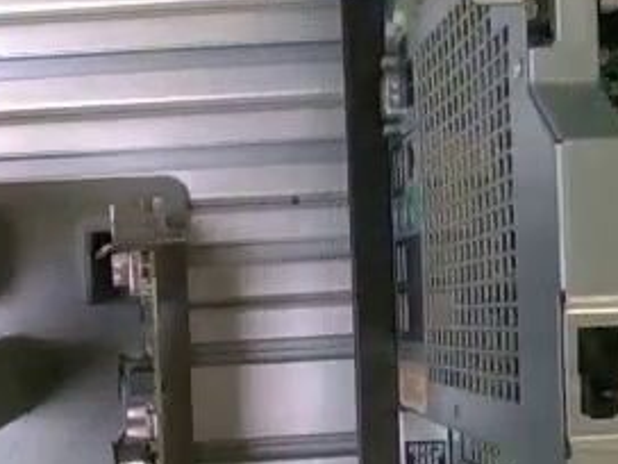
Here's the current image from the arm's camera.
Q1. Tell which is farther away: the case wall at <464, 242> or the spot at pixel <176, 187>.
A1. The spot at pixel <176, 187>.

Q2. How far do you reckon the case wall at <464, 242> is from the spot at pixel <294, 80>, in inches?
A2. 5.2 in.

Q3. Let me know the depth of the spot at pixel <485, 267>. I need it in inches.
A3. 9.8 in.

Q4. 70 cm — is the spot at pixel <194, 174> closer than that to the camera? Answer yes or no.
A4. Yes.

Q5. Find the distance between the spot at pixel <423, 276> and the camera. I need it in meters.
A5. 0.312 m.

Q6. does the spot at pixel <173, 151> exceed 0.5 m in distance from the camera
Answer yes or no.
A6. No.

